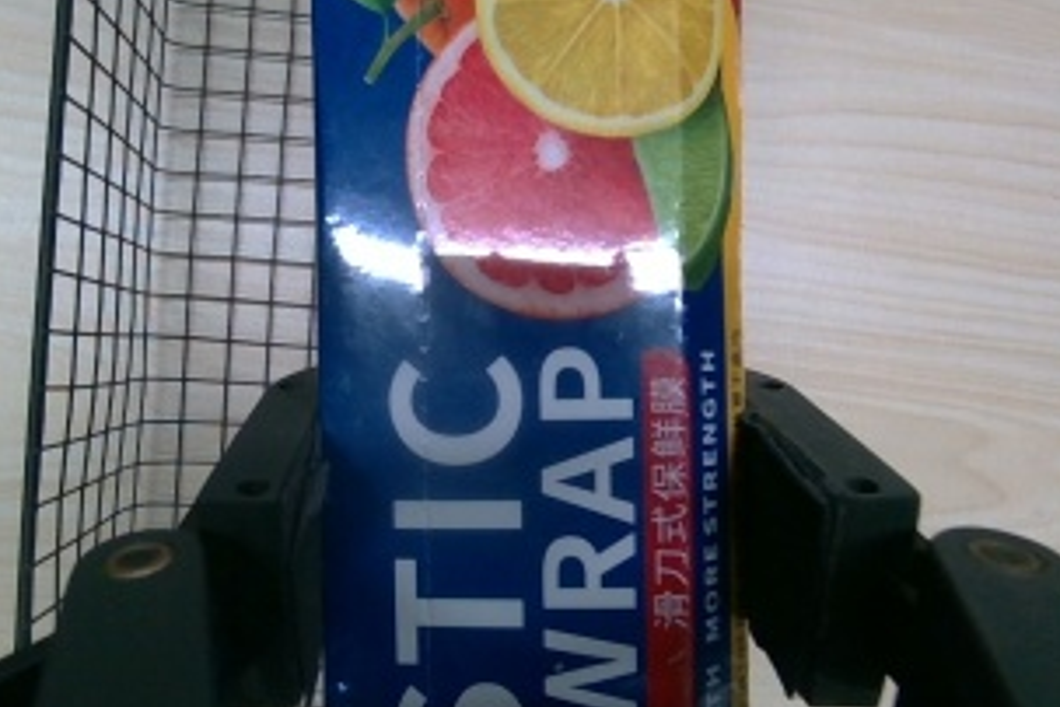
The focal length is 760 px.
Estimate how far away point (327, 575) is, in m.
0.083
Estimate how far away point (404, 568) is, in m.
0.082
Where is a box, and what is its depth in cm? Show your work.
Pixel: (526, 71)
Edge pixels: (322, 377), (738, 370)
Size in the image = √((738 - 322)² + (377 - 370)²) = 416 px
Physical size ≈ 4.6 cm
Distance from the camera = focal length · physical size / size in the image = 760 · 4.6 / 416 = 8.4 cm
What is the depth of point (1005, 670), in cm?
5.3
